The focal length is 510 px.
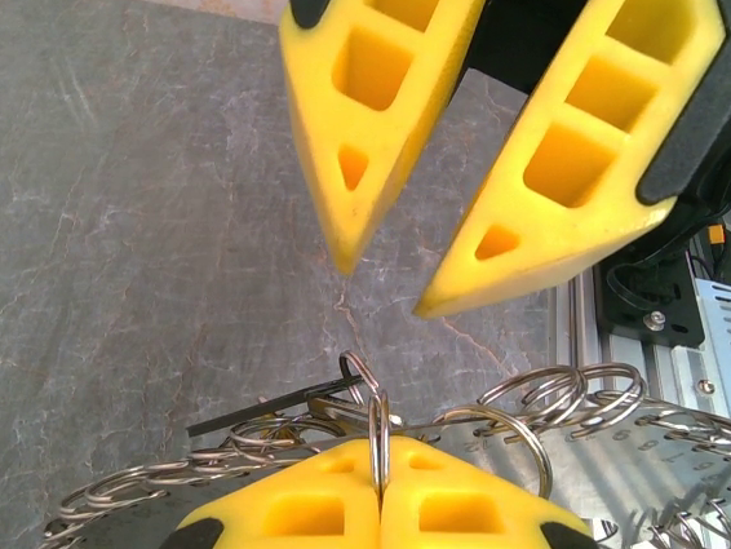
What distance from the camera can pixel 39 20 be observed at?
0.58 meters

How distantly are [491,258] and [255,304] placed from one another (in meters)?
0.28

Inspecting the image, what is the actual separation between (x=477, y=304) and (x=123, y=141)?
1.453 feet

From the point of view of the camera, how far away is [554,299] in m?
0.36

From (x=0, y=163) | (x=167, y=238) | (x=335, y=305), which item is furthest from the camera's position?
(x=0, y=163)

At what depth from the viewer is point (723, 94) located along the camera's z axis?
0.07 m

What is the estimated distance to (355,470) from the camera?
7.9 centimetres

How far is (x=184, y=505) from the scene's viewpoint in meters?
0.13

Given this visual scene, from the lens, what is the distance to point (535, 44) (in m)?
0.12

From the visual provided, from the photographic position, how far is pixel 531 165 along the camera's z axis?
0.08m

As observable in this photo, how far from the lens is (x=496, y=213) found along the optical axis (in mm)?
75

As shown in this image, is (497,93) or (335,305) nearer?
(335,305)

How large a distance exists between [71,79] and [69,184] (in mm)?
166

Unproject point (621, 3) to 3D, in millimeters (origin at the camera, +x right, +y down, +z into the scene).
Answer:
(37, -39, 72)

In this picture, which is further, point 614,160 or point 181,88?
point 181,88

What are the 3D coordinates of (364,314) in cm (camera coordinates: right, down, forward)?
(0.0, 2.7, 34.2)
